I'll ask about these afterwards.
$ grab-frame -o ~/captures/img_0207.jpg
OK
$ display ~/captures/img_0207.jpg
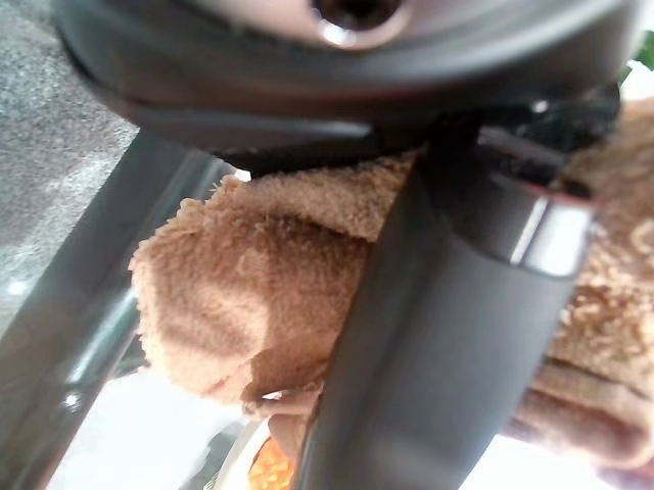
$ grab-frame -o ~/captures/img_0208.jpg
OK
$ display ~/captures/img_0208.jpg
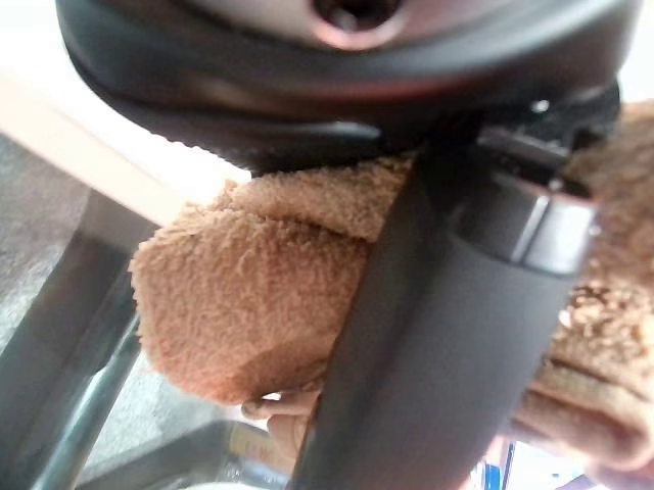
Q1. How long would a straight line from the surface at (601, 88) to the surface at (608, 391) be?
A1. Around 7 cm

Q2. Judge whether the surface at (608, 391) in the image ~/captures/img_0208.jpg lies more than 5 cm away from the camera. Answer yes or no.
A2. Yes

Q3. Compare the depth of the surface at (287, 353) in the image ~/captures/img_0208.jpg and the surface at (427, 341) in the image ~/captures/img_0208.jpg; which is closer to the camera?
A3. The surface at (427, 341) in the image ~/captures/img_0208.jpg

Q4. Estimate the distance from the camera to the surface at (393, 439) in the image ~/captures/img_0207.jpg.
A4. Around 7 cm

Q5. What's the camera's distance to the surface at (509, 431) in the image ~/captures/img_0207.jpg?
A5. Around 8 cm

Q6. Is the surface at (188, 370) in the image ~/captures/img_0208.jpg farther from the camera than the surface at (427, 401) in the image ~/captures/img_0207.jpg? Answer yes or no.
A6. Yes

